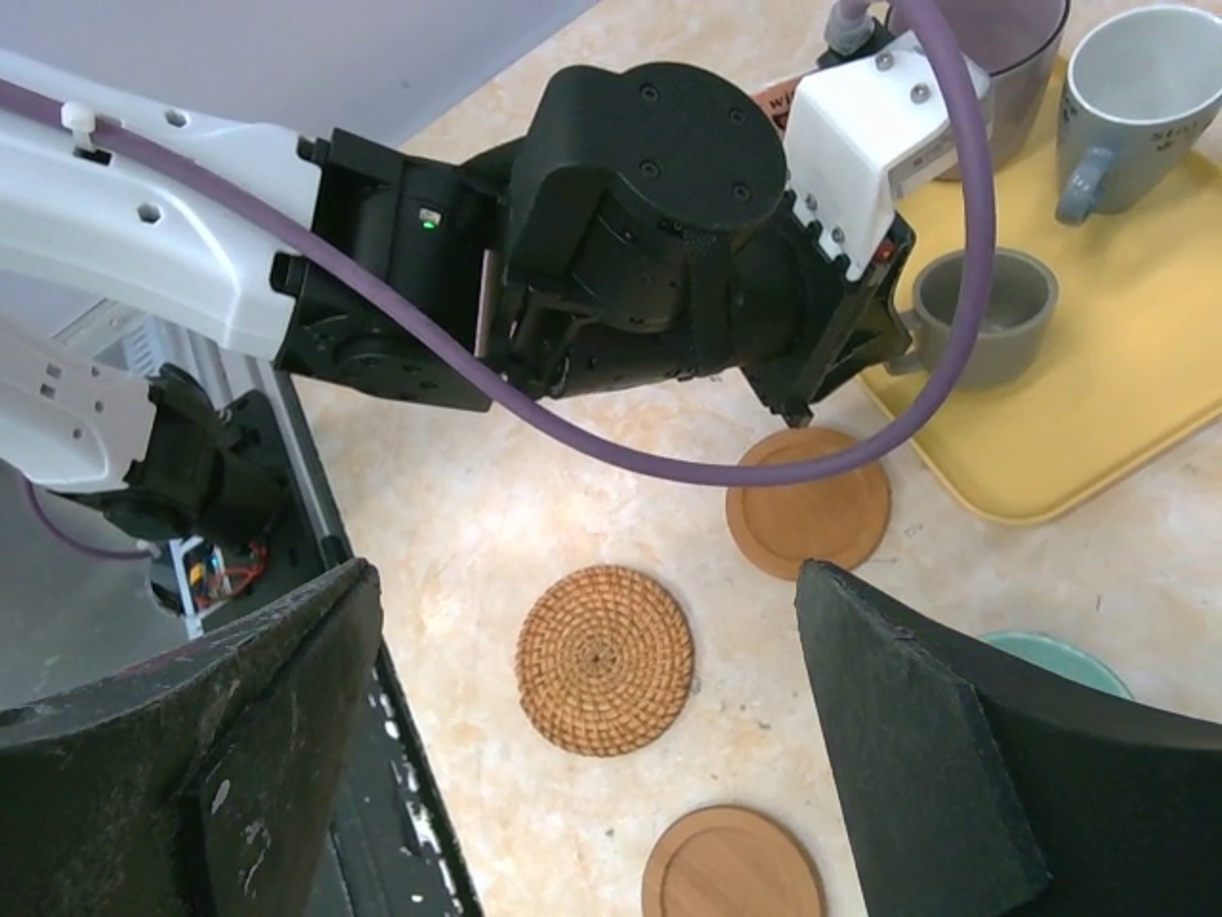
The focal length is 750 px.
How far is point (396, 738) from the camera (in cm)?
46.0
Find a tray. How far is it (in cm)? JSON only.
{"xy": [1121, 383], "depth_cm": 39.0}
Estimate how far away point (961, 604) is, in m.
0.38
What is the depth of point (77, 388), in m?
0.38
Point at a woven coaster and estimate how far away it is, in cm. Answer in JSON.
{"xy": [604, 644], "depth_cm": 43.3}
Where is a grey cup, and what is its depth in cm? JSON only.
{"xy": [1024, 291], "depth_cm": 37.5}
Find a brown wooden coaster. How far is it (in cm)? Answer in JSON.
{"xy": [722, 860], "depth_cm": 37.4}
